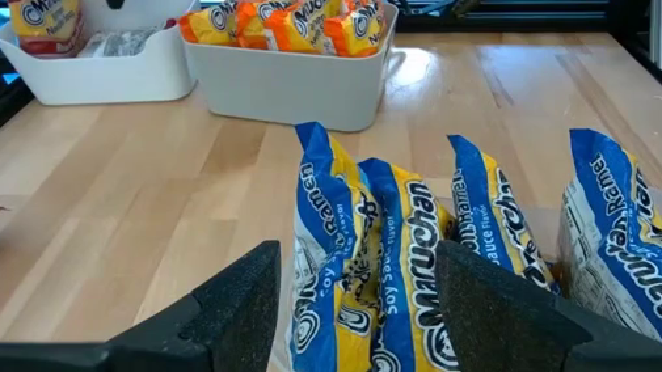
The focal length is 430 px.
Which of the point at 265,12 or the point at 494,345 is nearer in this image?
the point at 494,345

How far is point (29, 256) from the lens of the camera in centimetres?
30.7

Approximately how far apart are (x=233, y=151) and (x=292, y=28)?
12.4 centimetres

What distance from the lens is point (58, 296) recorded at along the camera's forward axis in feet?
0.925

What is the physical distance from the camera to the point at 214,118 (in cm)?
44.0

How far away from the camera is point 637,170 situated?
208 millimetres

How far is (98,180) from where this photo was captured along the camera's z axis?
37.1 centimetres

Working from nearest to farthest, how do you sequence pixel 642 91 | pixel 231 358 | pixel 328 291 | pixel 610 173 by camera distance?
pixel 231 358, pixel 328 291, pixel 610 173, pixel 642 91

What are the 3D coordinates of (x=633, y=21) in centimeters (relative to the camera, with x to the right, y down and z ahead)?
(38.6, -21.0, 54.8)

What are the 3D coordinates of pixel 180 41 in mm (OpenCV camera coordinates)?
(-154, -147, 423)

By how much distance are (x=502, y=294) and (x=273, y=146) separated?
34.3cm

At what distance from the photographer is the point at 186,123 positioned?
43.5cm

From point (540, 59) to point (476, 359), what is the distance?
1.726ft

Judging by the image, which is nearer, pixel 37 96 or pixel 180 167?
pixel 180 167

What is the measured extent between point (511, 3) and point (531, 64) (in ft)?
0.442

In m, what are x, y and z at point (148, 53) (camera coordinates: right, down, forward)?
(-0.178, -0.129, 0.404)

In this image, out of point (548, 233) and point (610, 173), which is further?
point (548, 233)

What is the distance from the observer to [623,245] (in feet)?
0.590

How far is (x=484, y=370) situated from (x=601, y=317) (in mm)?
24

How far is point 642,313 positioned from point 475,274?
11.9 centimetres

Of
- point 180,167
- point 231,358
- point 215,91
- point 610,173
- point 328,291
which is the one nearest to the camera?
point 231,358

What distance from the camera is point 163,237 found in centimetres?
32.0

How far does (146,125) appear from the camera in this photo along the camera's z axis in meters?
0.434
